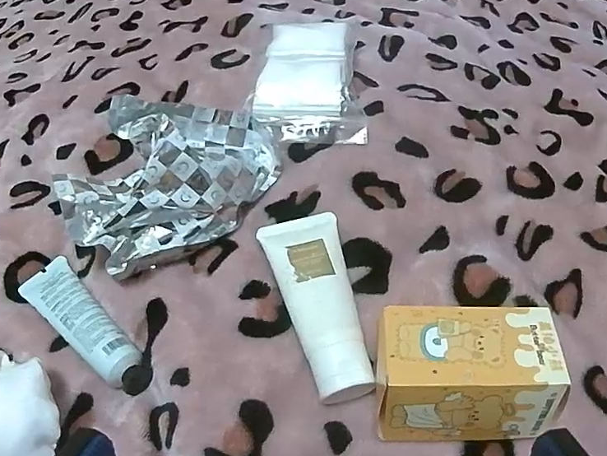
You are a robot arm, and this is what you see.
### Width of the cream tube at (304, 253) please.
3.3 cm.

### Hey, which is nearer the camera, the box at (455, 372) or the cream tube at (304, 253)?
The box.

